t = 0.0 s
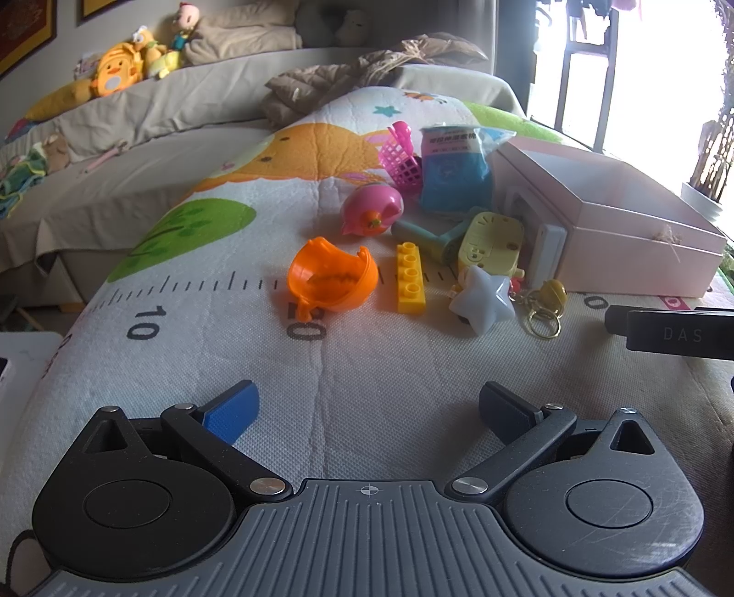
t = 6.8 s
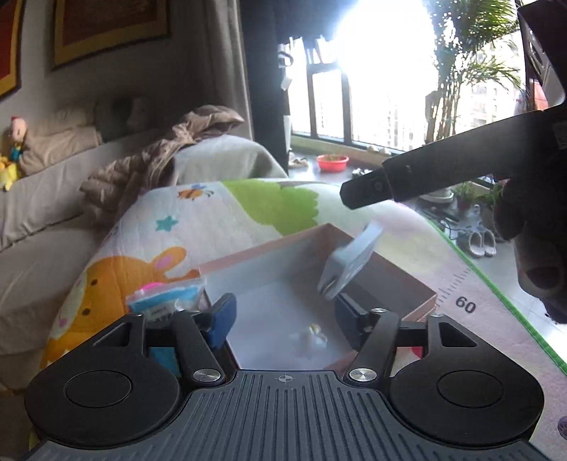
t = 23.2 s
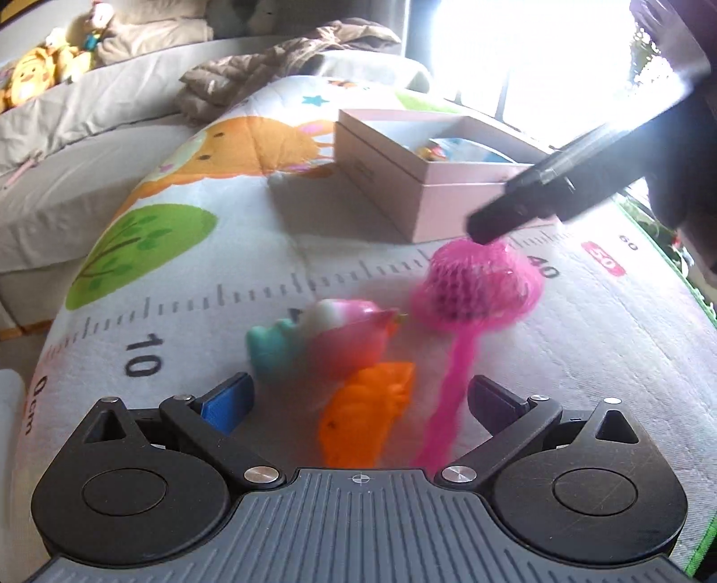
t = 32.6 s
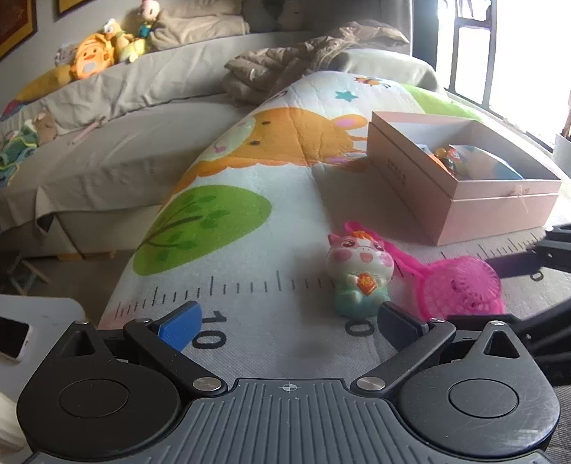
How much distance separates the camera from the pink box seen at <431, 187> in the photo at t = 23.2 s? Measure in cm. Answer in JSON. {"answer_cm": 23.0}
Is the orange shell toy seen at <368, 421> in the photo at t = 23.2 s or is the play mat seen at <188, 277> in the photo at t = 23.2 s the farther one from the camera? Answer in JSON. {"answer": "play mat"}
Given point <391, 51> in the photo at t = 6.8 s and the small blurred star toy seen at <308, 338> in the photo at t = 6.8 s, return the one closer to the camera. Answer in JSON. {"answer": "small blurred star toy seen at <308, 338> in the photo at t = 6.8 s"}
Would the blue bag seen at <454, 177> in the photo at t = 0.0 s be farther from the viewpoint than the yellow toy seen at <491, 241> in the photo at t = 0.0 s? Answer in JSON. {"answer": true}
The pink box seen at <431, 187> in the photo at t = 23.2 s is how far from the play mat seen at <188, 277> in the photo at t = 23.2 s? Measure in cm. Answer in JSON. {"answer_cm": 18.1}
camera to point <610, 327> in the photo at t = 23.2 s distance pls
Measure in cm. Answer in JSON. {"answer_cm": 20.8}
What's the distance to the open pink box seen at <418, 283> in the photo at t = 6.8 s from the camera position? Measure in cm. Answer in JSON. {"answer_cm": 24.7}
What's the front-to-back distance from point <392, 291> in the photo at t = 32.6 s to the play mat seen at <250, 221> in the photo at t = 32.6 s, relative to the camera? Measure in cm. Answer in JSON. {"answer_cm": 6.7}
